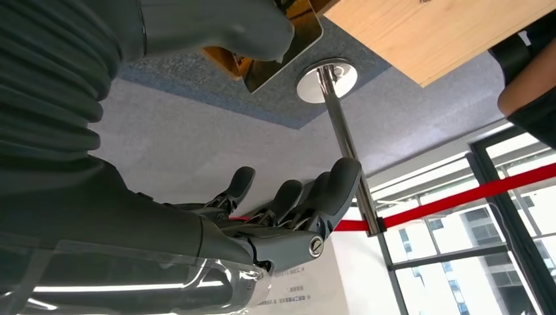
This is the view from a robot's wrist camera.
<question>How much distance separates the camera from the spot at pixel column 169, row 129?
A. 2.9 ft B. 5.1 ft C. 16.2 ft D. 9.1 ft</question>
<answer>B</answer>
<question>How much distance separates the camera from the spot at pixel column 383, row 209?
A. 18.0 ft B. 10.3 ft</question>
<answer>B</answer>
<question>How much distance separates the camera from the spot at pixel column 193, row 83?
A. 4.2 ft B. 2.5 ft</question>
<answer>A</answer>
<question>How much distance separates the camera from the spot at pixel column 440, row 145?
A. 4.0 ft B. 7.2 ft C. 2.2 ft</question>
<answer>B</answer>
